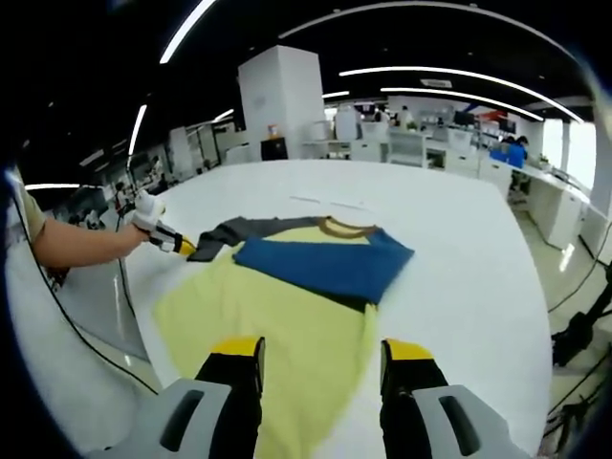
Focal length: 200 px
Prompt: Estimate the extra distance from the camera to the point at (182, 132) compared with the point at (446, 291). In feet, please. Leave out the unit.
Response: 13.2

Prompt: Judge whether the point at (465, 139) lies more than 3 feet away from the camera. Yes or no?
Response: Yes

Prompt: quick q: the point at (389, 93) farther from cam than the point at (336, 117)? Yes or no?
Response: Yes

Prompt: Using depth, how far is the point at (465, 139) from the point at (182, 132)? In feet, please. Leave out the unit.
Response: 21.0

Prompt: How much distance lies between the point at (298, 353) and the point at (336, 117), point to point? In feet, please. Leave out the unit.
Response: 9.2

